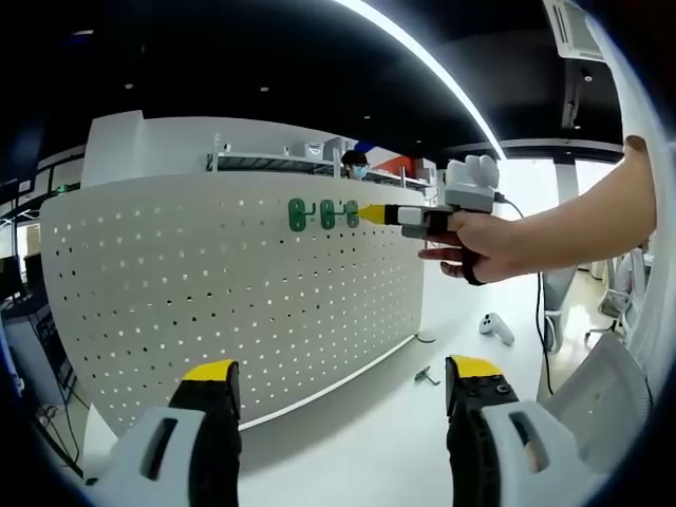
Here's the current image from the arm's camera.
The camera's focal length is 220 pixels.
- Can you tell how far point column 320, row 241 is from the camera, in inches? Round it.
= 13
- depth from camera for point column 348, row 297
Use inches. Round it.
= 15
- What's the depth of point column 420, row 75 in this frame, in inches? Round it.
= 79
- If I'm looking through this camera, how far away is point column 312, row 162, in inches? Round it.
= 103
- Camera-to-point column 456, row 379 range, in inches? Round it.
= 3
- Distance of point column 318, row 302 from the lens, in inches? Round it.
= 13
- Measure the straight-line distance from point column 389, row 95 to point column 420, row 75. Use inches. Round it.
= 24
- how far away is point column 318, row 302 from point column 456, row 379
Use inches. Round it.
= 11
